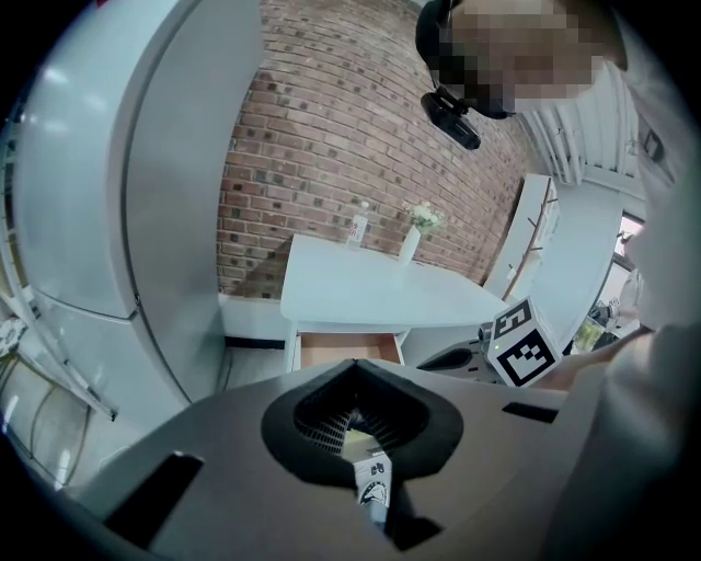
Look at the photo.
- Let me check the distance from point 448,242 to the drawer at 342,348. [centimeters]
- roughly 104.1 cm
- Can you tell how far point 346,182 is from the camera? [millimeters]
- roughly 702 mm
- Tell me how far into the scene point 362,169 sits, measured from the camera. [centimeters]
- roughly 69.2 cm
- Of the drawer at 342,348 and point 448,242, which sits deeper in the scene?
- point 448,242
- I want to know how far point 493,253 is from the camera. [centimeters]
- roughly 133.4 cm
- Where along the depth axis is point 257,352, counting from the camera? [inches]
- roughly 34.7 in
